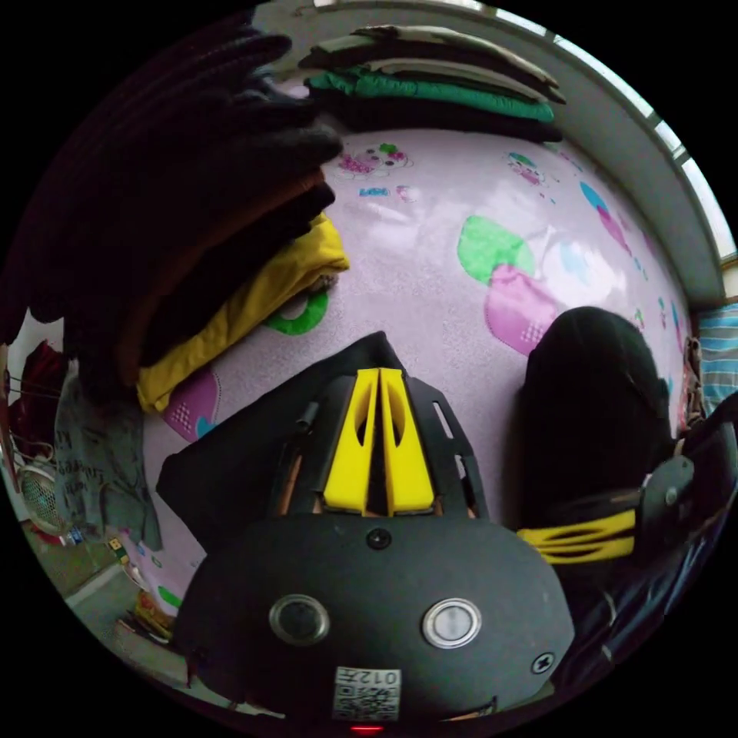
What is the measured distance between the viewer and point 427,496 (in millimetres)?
62

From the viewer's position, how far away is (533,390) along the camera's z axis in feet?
0.619

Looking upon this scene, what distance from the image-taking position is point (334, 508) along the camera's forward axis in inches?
2.38

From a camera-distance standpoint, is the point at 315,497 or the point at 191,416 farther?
the point at 191,416

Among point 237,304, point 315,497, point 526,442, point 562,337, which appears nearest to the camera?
point 315,497

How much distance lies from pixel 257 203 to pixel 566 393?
0.870ft

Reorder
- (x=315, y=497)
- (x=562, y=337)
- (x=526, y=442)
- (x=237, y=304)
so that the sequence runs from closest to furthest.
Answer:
(x=315, y=497) → (x=562, y=337) → (x=237, y=304) → (x=526, y=442)

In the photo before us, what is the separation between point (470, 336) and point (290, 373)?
0.195 meters

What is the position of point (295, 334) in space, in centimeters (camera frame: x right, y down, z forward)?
(-8.1, -4.1, 21.6)

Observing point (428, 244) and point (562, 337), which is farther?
point (428, 244)

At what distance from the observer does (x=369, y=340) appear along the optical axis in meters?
0.212

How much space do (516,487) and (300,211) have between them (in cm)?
36.0

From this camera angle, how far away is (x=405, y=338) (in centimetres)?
21.7

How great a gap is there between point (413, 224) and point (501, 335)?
0.551 ft

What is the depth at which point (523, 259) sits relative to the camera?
0.224m

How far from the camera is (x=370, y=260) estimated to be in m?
0.219

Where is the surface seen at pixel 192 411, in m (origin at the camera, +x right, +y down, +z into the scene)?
(-0.225, 0.047, 0.212)

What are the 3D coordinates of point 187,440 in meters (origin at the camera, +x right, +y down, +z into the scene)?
(-0.241, 0.086, 0.211)

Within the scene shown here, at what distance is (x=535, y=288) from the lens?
0.224 meters

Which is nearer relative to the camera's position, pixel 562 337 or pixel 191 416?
pixel 562 337

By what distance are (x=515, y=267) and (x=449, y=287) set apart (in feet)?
0.352

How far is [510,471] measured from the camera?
21.5 cm

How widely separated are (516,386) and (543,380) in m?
0.049
